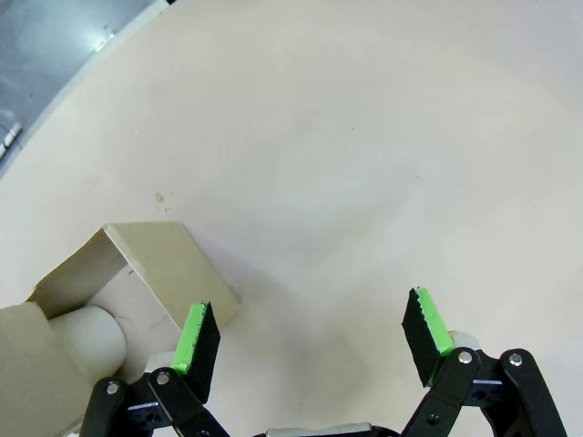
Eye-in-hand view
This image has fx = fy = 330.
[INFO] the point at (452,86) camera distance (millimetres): 228
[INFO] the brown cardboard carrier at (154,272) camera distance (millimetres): 170
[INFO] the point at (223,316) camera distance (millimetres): 220
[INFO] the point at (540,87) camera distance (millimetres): 215
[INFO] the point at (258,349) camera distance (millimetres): 240
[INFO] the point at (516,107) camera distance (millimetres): 219
